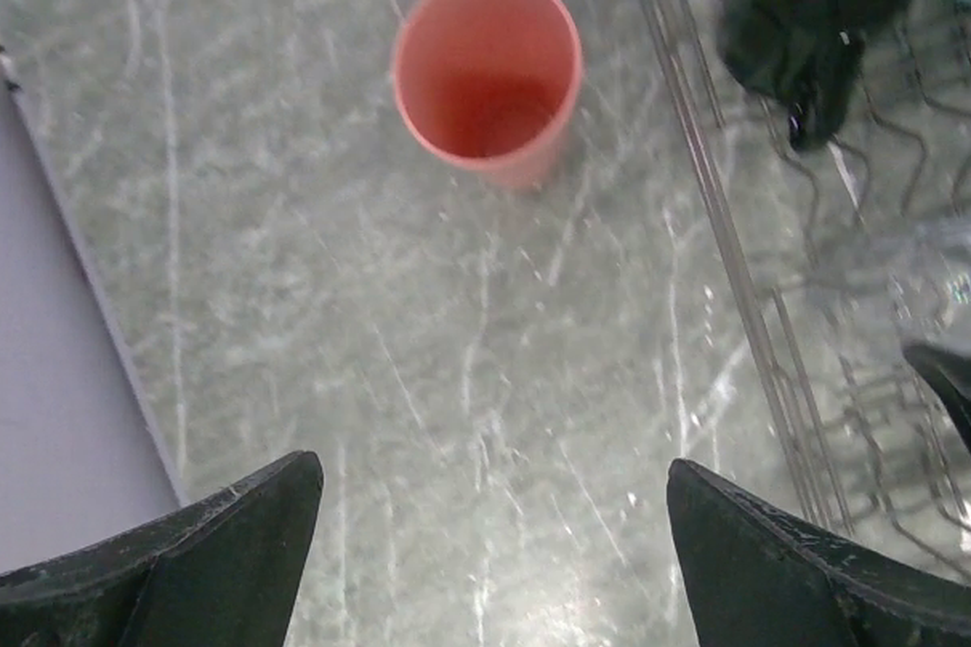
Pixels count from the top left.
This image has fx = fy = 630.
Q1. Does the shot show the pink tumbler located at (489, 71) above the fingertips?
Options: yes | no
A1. yes

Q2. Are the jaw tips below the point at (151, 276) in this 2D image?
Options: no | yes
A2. yes

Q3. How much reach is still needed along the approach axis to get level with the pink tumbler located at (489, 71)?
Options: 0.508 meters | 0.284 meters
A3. 0.284 meters

